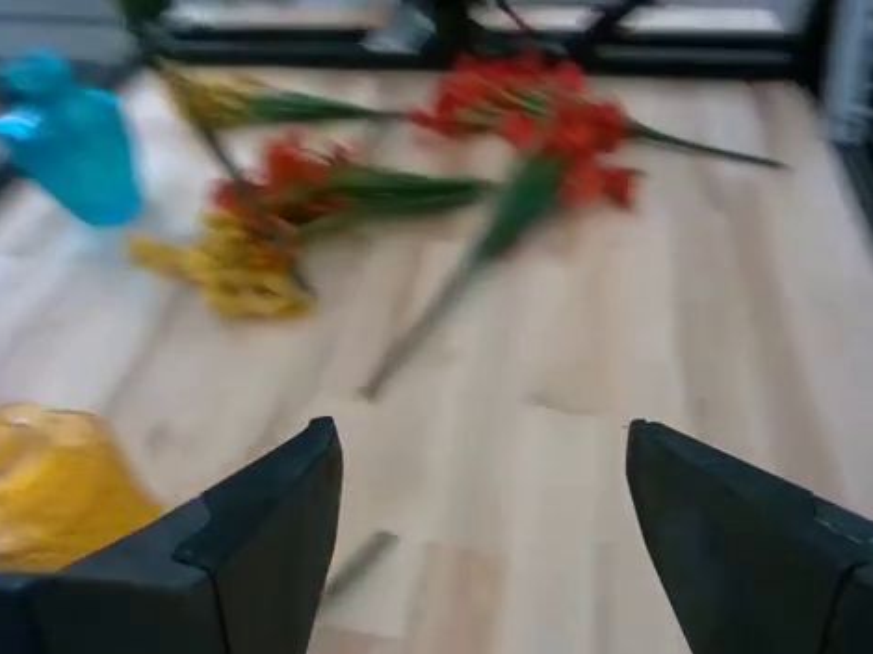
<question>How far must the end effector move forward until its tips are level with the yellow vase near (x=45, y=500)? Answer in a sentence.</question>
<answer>The approach-axis offset between the TCP and the yellow vase near (x=45, y=500) is 4.2 inches.</answer>
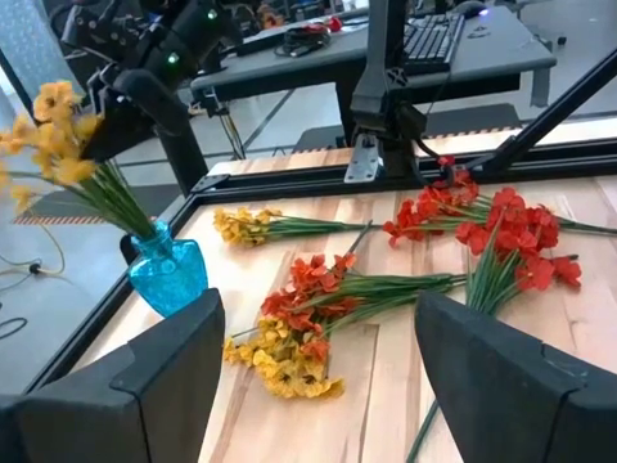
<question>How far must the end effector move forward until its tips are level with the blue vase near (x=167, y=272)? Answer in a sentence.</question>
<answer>The approach-axis offset between the TCP and the blue vase near (x=167, y=272) is 13.1 inches.</answer>
